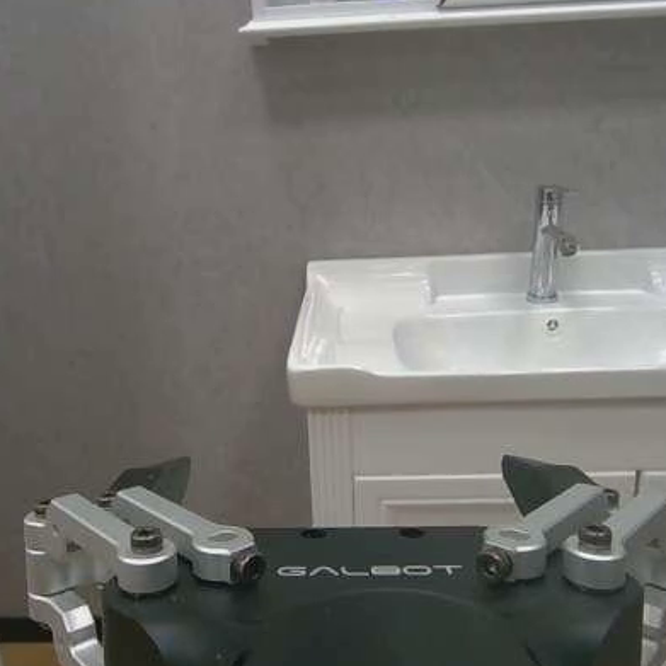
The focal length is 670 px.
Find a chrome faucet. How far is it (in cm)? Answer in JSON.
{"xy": [554, 242], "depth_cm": 106.8}
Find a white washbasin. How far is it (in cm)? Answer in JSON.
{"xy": [396, 331], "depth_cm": 105.6}
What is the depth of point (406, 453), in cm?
77.4
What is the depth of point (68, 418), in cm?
130.2
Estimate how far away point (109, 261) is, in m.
1.206
